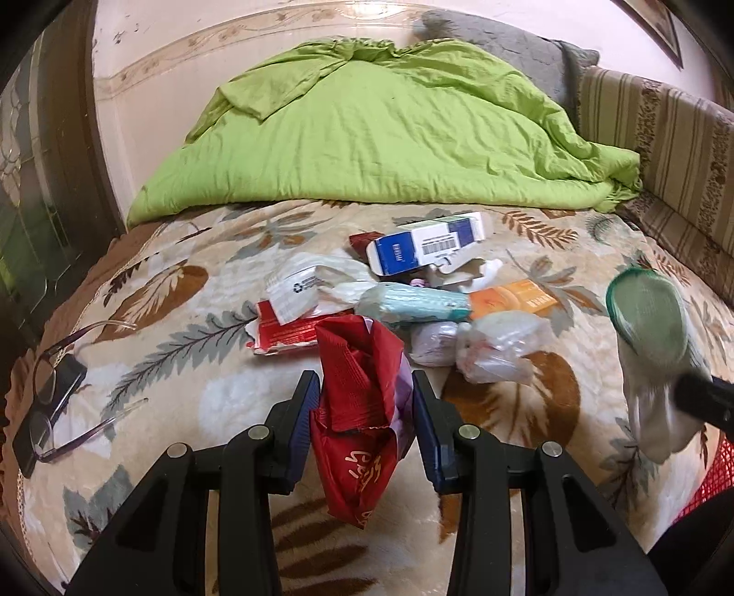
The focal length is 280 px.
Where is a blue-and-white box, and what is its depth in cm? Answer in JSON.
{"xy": [427, 245], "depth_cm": 25.1}
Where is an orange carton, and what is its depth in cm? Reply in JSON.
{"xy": [514, 298], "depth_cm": 23.4}
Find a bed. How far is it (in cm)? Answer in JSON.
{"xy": [184, 394], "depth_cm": 17.8}
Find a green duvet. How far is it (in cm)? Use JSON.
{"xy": [386, 133], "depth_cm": 47.3}
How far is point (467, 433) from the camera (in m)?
0.076
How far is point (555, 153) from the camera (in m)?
0.528
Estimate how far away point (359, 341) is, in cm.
11.0
